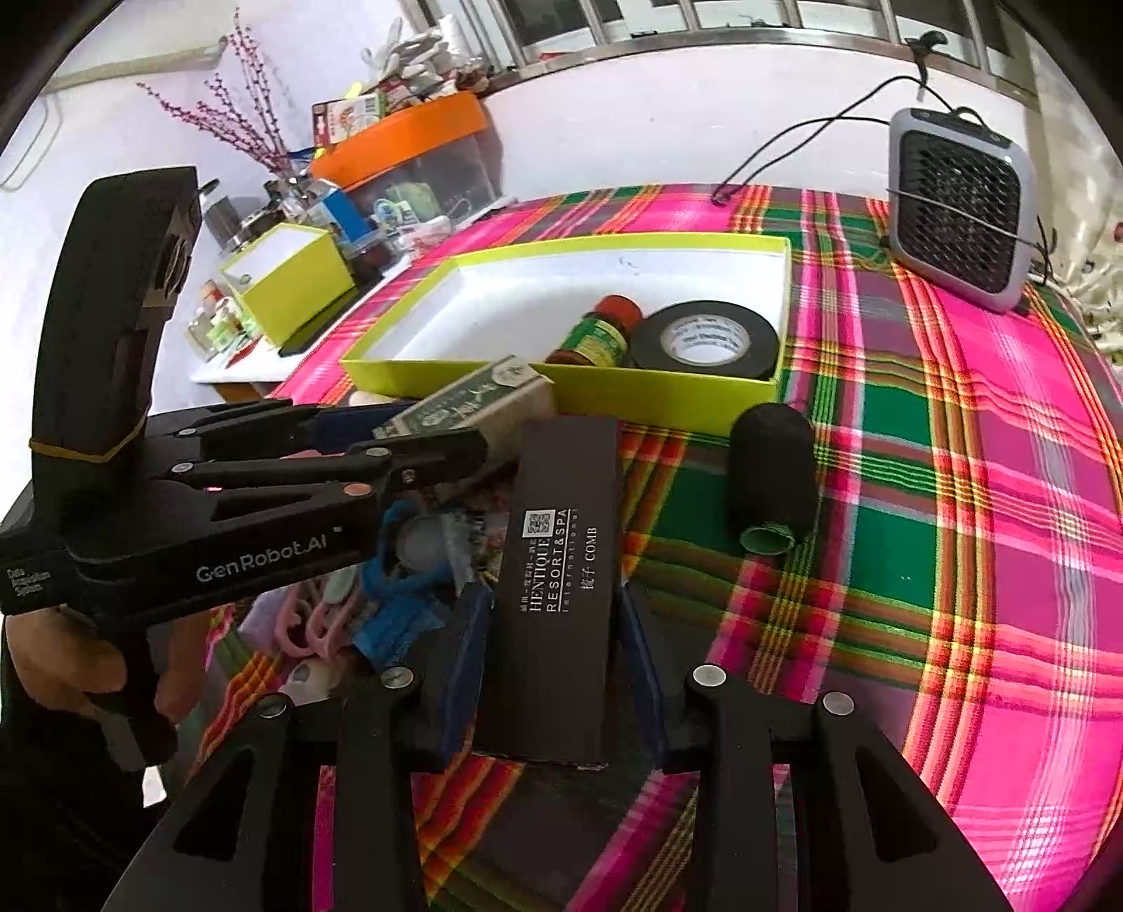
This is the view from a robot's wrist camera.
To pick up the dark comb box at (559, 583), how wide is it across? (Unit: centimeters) 3.2 cm.
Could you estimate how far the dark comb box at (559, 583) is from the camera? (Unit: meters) 0.116 m.
